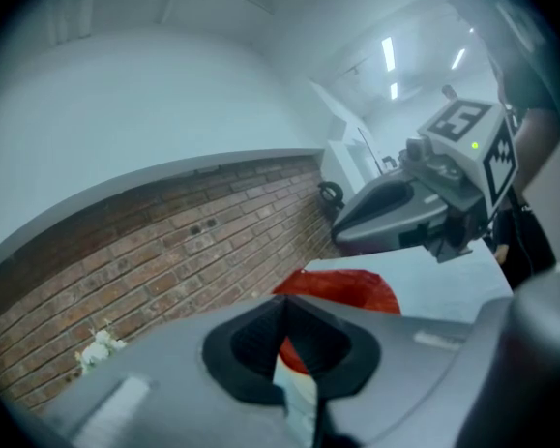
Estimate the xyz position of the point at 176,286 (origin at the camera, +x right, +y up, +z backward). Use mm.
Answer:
(-357, -219, -416)

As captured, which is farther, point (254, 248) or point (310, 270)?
point (310, 270)

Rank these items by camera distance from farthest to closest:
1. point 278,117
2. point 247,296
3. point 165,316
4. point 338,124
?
point 338,124
point 278,117
point 247,296
point 165,316

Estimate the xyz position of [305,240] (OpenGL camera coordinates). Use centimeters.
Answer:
(15.3, -10.0, -87.1)

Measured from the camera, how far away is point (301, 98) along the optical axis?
1.007 meters

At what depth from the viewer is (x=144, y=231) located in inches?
15.39

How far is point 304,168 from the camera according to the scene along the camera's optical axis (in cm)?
107.1

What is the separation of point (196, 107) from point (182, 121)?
11.7 cm

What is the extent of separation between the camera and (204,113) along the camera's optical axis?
49.0 centimetres

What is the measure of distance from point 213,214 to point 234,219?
0.096 meters

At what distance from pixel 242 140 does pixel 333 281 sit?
644 millimetres

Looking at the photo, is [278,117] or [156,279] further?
[278,117]

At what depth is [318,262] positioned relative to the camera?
783mm

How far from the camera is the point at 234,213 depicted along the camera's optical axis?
0.632 metres

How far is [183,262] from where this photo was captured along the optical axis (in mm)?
453

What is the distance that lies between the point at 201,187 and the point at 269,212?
35.0 centimetres

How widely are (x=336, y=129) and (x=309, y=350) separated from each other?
1.440m

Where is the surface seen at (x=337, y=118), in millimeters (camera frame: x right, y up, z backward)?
(476, 874, -1008)

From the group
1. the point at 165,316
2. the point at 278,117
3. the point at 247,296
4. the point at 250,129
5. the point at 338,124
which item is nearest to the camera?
the point at 165,316

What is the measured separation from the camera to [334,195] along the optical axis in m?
0.953

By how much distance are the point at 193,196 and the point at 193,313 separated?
17.46 inches

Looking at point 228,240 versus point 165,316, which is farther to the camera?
point 228,240

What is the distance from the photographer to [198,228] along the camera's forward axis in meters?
0.518
